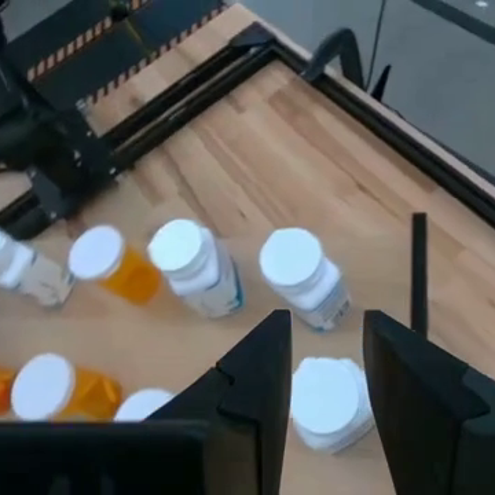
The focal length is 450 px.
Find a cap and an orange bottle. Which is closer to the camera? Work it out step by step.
Cap: at (43, 385), depth: about 29.7 cm
Orange bottle: at (105, 261), depth: about 33.2 cm
Compare the depths: 29.7 < 33.2
Closer: cap
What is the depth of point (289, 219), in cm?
56.3
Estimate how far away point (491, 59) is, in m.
1.662
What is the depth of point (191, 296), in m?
0.314
